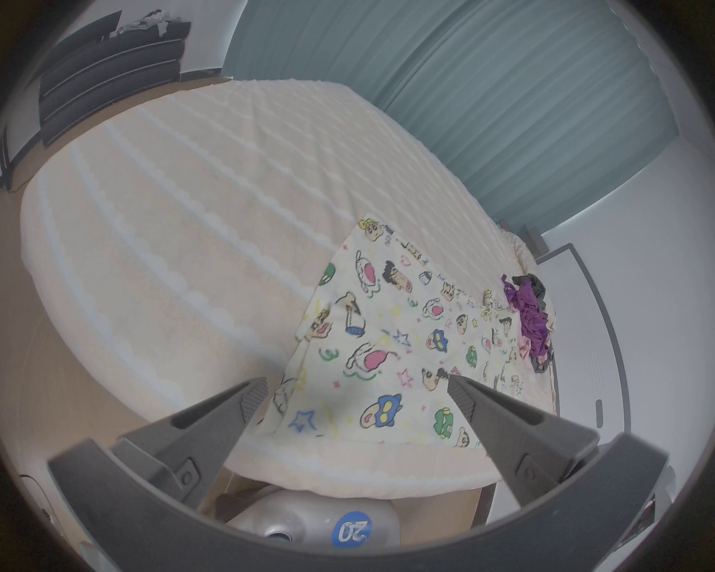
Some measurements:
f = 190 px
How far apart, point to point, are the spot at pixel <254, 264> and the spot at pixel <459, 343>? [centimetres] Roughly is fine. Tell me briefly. Approximately 36 centimetres.
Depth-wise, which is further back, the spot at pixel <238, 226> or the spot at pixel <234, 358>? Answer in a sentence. I'd go with the spot at pixel <238, 226>.
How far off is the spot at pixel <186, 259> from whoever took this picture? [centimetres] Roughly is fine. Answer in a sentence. The spot at pixel <186, 259> sits about 15 centimetres away.
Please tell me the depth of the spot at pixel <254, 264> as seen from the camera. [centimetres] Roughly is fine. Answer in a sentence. That's 19 centimetres.
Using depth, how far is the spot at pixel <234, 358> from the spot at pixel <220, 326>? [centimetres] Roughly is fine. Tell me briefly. 3 centimetres or so.
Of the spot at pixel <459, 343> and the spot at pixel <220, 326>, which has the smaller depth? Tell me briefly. The spot at pixel <220, 326>.
